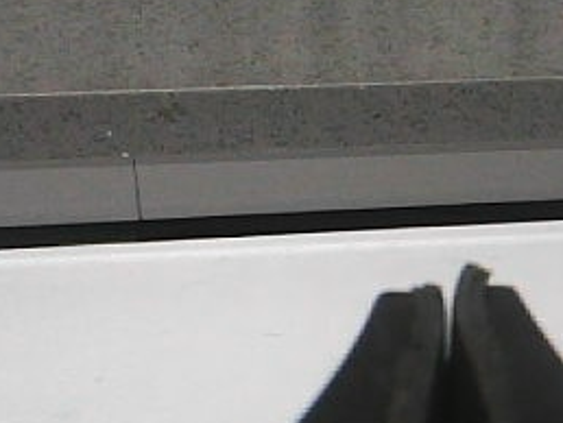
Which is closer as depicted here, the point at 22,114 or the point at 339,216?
the point at 22,114

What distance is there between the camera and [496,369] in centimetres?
10.0

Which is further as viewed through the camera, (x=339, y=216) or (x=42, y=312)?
(x=339, y=216)

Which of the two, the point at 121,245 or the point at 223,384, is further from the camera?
the point at 121,245

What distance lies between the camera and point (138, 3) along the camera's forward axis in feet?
2.279

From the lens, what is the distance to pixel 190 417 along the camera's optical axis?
50.8cm

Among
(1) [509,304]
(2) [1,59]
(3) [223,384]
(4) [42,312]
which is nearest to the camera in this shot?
(1) [509,304]

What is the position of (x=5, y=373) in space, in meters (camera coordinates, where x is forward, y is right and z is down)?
(0.544, -0.128, 0.075)

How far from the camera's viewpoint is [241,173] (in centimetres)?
61.4

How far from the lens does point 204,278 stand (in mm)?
597

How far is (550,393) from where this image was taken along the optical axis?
9.3 cm

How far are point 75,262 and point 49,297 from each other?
0.104ft

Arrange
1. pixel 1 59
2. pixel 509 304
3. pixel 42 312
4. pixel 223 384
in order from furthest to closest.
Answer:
pixel 1 59 → pixel 42 312 → pixel 223 384 → pixel 509 304

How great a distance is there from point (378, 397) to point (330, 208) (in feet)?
1.744

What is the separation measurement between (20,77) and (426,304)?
0.515 metres

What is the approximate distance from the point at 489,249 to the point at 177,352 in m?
0.180

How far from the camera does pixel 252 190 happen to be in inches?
24.44

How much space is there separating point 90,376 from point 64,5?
26.5cm

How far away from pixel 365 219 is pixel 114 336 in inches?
6.23

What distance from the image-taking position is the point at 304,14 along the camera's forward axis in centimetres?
66.8

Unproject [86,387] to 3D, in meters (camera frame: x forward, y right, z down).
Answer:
(0.530, -0.089, 0.080)

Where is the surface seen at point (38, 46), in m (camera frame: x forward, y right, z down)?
(0.639, -0.138, -0.095)

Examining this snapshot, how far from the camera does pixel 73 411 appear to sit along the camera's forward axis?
0.518m
